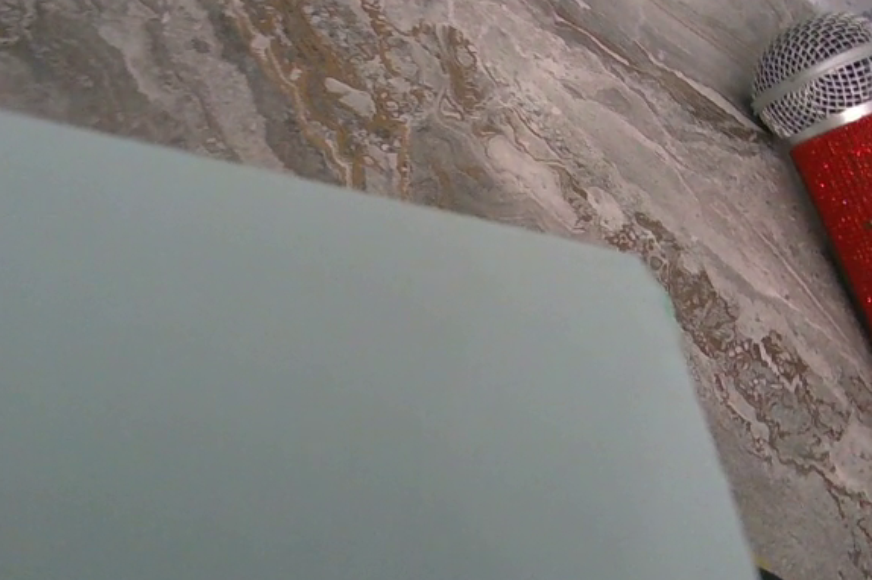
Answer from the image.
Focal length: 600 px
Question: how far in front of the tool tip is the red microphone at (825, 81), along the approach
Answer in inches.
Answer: 6.3 in

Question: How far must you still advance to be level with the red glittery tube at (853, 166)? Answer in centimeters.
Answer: 15.0 cm

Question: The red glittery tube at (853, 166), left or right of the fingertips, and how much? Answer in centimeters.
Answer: right: 16.3 cm

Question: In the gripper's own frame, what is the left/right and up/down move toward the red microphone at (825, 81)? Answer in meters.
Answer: right: 0.150 m / up: 0.043 m

